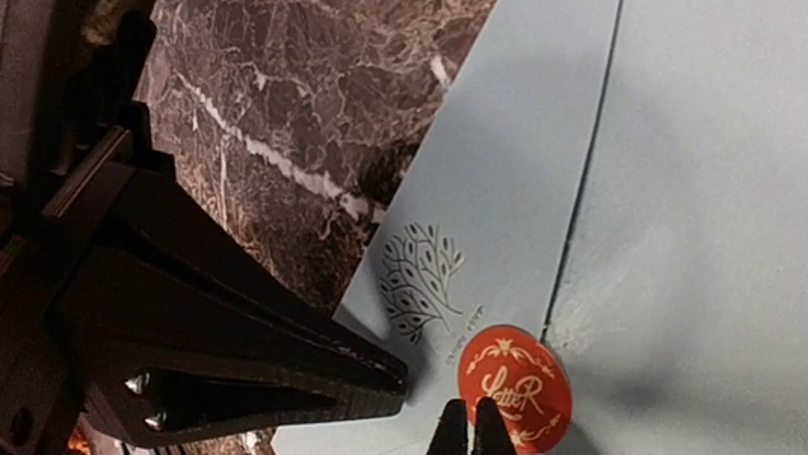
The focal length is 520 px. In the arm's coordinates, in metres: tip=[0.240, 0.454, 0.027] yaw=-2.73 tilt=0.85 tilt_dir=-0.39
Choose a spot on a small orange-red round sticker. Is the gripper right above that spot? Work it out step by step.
Small orange-red round sticker: at (505, 366)
Going straight down, the gripper lands at: (509, 400)
Gap right in the image ≈ 0.000 m
Gap up in the image ≈ 0.009 m
Image right, in the arm's axes = (cos(yaw), sin(yaw)) = (cos(-2.73), sin(-2.73)) = (-0.916, -0.400)
Image up, in the arm's axes = (-sin(yaw), cos(yaw)) = (0.400, -0.916)
Move = gap right × image right + gap up × image up = 0.000 × (-0.916, -0.400) + 0.009 × (0.400, -0.916) = (0.004, -0.008) m
Goal = tip + move = (0.240, 0.454) + (0.004, -0.008) = (0.244, 0.446) m
Length of the move = √(0.004² + (-0.008)²) = 0.009 m
Lined up (within 0.02 m)? 0.009 < 0.02, so yes
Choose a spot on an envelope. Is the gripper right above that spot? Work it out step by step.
Envelope: at (689, 170)
Going straight down, the gripper lands at: (509, 400)
Gap right in the image ≈ 0.039 m
Gap up in the image ≈ 0.047 m
Image right, in the arm's axes = (cos(yaw), sin(yaw)) = (cos(-2.73), sin(-2.73)) = (-0.916, -0.400)
Image up, in the arm's axes = (-sin(yaw), cos(yaw)) = (0.400, -0.916)
Move = gap right × image right + gap up × image up = 0.039 × (-0.916, -0.400) + 0.047 × (0.400, -0.916) = (-0.017, -0.059) m
Goal = tip + move = (0.240, 0.454) + (-0.017, -0.059) = (0.223, 0.395) m
Length of the move = √((-0.017)² + (-0.059)²) = 0.061 m
Lined up (within 0.02 m)? 0.061 ≥ 0.02, so no
